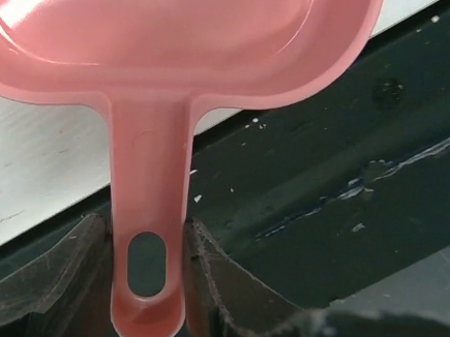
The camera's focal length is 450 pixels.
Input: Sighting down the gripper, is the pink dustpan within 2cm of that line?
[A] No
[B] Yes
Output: [A] No
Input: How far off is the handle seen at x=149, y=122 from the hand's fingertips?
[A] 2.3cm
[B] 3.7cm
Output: [B] 3.7cm
